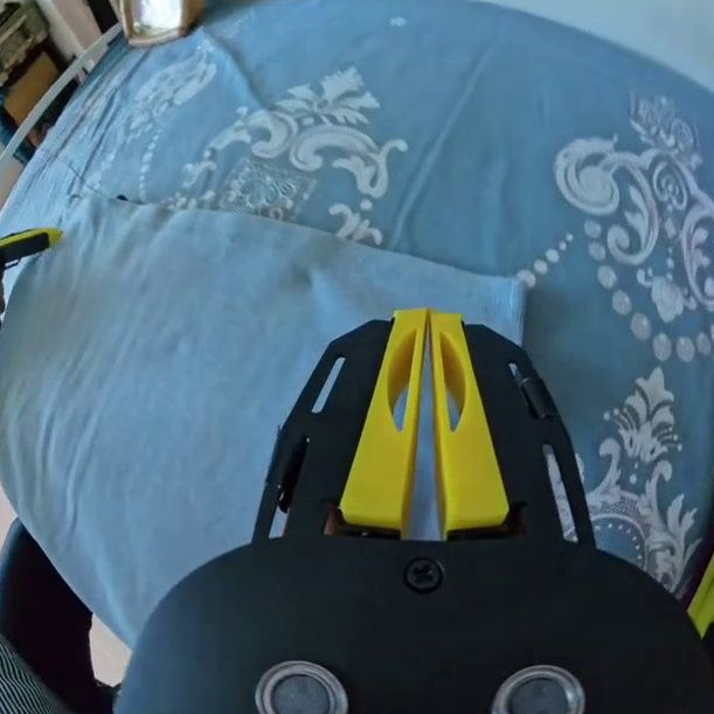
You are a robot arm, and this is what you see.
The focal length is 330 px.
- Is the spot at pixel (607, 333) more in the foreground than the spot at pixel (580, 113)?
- yes
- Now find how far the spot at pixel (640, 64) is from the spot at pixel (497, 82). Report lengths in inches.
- 12.4 in
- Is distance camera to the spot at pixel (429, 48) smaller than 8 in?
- no
